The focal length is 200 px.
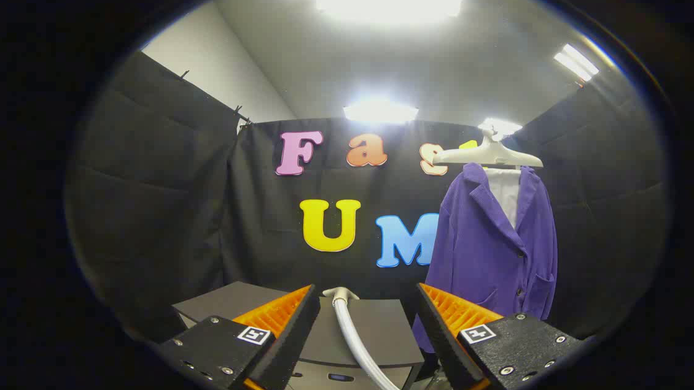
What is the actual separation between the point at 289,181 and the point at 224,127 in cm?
58.7

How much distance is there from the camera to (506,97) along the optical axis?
1923 millimetres

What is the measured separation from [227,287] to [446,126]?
5.143 feet

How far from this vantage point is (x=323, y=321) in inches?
14.07

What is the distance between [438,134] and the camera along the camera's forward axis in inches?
46.09

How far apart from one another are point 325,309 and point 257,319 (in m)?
0.41

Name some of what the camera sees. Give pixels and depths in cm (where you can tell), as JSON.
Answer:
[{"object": "pale hanger", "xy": [487, 152]}, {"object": "pale ribbed steamer hose", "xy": [361, 347], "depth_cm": 21.2}, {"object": "white shirt", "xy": [505, 194], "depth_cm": 42.3}, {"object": "pale fitting", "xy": [340, 292]}, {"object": "purple jacket", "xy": [492, 243], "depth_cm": 38.2}]

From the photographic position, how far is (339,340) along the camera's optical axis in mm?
282

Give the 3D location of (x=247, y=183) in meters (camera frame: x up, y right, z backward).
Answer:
(0.078, -0.544, -1.001)

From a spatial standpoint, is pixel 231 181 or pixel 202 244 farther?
pixel 231 181

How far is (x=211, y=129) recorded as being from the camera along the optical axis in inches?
34.92

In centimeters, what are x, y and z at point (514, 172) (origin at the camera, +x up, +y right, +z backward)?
(8.1, 47.6, -42.8)

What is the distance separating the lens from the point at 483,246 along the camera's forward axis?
1.271 feet

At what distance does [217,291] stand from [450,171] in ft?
4.18

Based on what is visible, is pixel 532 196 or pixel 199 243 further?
pixel 199 243

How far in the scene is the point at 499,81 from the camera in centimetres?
162.9

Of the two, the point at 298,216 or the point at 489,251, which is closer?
the point at 489,251

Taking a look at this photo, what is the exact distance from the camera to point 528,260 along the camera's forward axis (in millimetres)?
330
